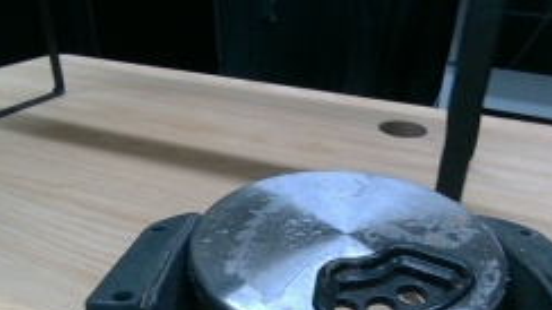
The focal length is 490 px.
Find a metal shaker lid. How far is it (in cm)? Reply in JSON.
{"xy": [349, 265], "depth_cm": 7.9}
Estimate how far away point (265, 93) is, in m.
0.592
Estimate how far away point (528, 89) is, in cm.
170.7
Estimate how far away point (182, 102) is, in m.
0.552
